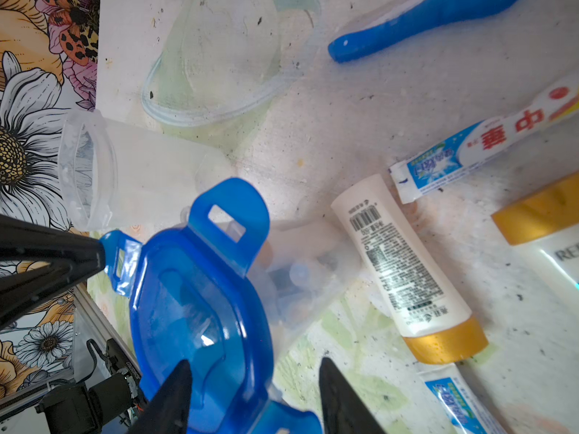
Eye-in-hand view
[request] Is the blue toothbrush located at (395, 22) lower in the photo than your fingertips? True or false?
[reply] false
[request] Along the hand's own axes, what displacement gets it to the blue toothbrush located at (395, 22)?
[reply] right: 0.091 m, up: 0.129 m and forward: 0.138 m
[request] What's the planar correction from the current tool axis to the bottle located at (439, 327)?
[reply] right: 0.114 m and down: 0.031 m
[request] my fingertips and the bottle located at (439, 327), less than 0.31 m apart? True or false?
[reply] true
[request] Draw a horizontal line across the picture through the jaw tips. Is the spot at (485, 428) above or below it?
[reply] below
